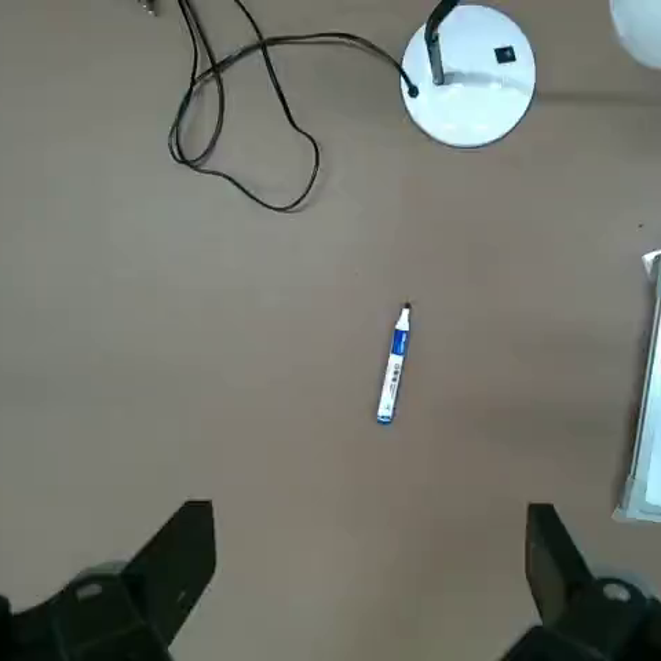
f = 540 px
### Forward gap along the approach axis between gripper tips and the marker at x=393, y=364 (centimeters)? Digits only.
43

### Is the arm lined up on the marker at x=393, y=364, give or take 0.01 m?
nope

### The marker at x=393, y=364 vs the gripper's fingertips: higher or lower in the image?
higher

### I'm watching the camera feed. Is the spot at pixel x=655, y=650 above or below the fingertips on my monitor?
below

